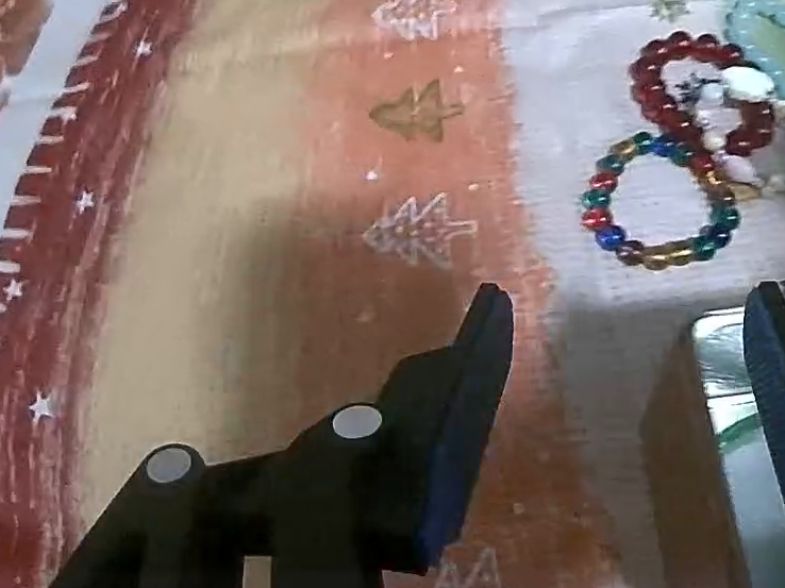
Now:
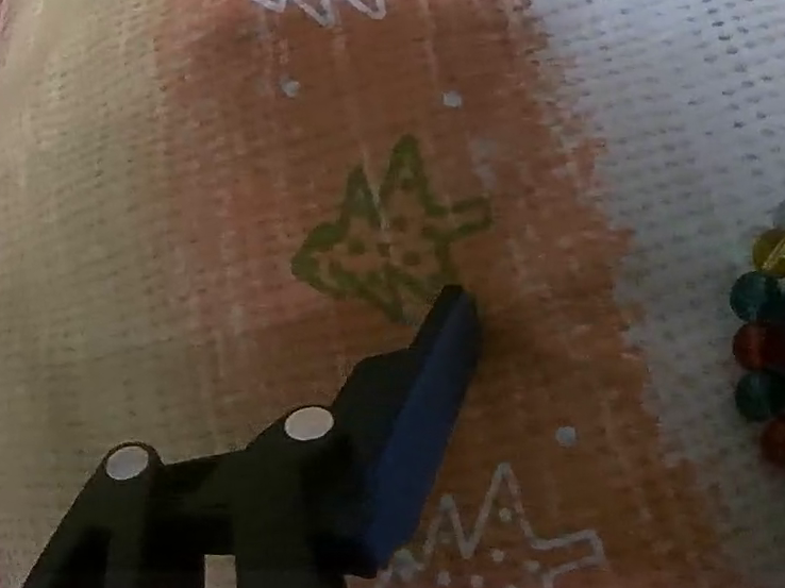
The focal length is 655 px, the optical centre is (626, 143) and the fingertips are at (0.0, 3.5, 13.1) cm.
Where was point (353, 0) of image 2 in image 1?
[423, 31]
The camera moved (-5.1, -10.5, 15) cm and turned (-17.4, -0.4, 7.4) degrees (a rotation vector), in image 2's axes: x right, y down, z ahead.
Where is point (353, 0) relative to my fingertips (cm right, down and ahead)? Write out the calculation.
In image 1: (423, 31)
Lens distortion: large, but it mostly cancels out here
With the camera's turn undone = (423, 31) rotated by (17.4, 0.4, -7.4) degrees = (380, -160)
Shift in y = -160 - 0 = -160 px
Pixels from centre = -160 - 143 = -303 px
Depth = (focal length * move down - pixels from centre * move ahead) / shift = (655 * (-10.5) - (-303) * 15) / (-160) = (-6877.5 - (-4545)) / (-160) = -2332.5 / (-160) = 14.6 cm
Right of the camera ≈ -6.6 cm
Down from the camera ≈ -3.5 cm
Offset = (right, down, depth) - fingertips = (-6.6, -3.5, 14.6) - (0.0, 3.5, 13.1) = (-6.6, -7.0, 1.5) cm
Would closing now pinch that exact spot? no
